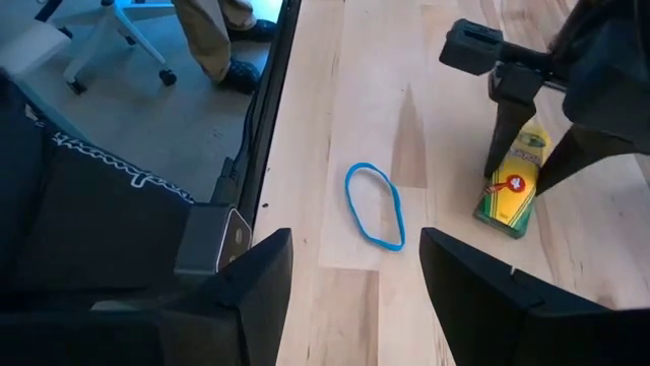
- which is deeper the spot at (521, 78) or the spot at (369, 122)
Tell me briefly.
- I think the spot at (369, 122).
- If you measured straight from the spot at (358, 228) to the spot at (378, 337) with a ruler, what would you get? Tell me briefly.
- My estimate is 0.076 meters.
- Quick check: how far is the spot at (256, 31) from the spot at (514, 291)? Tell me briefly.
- Roughly 1.686 meters in a straight line.
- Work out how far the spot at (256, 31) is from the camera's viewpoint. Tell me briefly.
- 1.533 meters or so.
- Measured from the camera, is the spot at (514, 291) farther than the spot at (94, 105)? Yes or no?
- No
